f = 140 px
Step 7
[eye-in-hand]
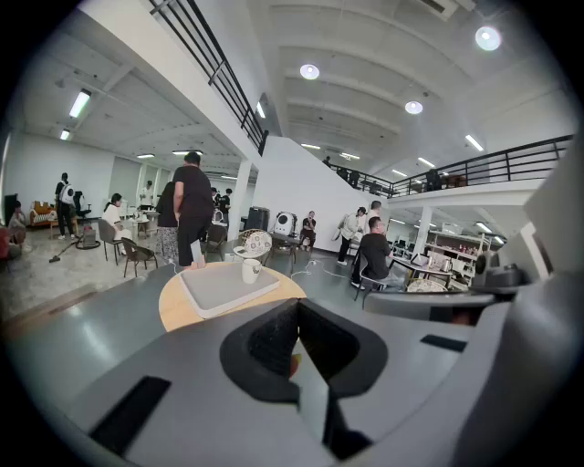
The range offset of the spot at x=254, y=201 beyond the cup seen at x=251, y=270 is 4.0 metres.
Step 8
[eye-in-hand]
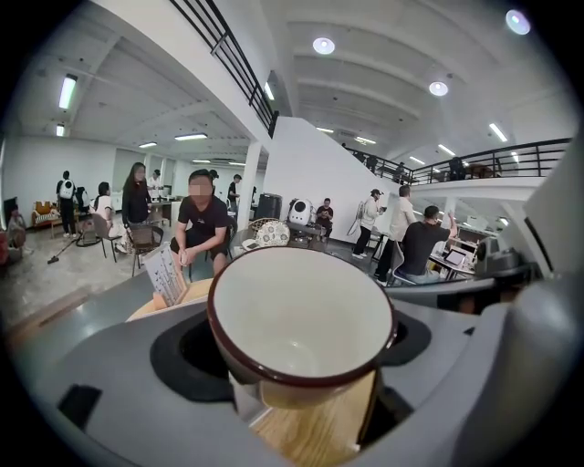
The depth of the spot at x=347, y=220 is 4.1 metres.
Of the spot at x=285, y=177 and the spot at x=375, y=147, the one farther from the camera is the spot at x=375, y=147.
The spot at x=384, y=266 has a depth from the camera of 2.0 metres.
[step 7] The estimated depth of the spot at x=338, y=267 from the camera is 3.3 metres.
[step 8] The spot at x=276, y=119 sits 3.7 metres from the camera.
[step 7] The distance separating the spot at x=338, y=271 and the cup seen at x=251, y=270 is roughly 2.9 metres.
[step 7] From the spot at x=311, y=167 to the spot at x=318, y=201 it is 1.2 metres.
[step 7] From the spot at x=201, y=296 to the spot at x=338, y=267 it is 3.3 metres.
